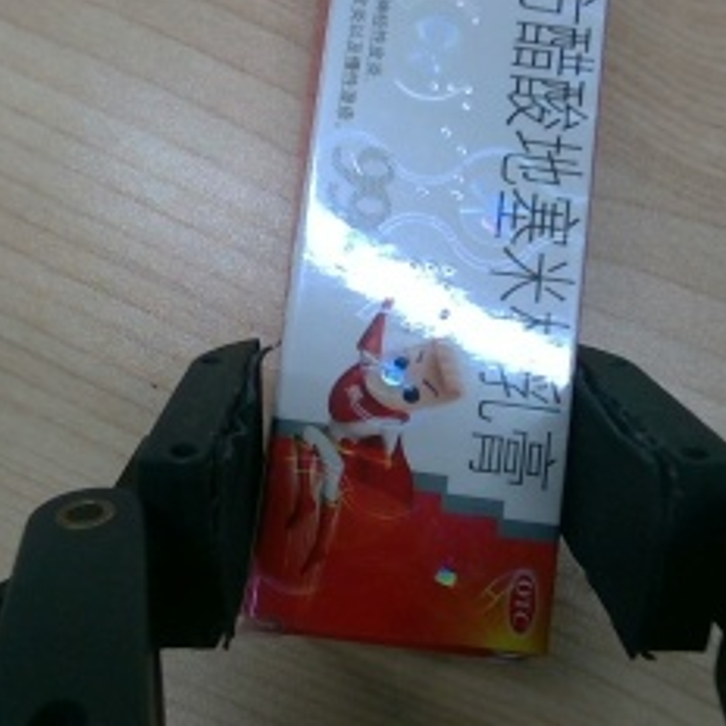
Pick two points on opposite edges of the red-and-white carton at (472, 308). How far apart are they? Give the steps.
Actual size ≈ 3.7 cm
Edges: (289, 291), (578, 319)
Size in pixels = √((578 - 289)² + (319 - 291)²) = 290 px
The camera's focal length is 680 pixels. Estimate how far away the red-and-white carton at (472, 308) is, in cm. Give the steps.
Distance = focal length · actual size / size in pixels = 680 · 3.7 / 290 = 8.7 cm
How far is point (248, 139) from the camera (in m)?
0.120
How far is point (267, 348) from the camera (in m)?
0.115
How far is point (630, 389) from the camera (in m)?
0.082
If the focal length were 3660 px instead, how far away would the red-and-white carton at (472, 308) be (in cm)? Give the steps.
Distance = focal length · actual size / size in pixels = 3660 · 3.7 / 290 = 46.7 cm
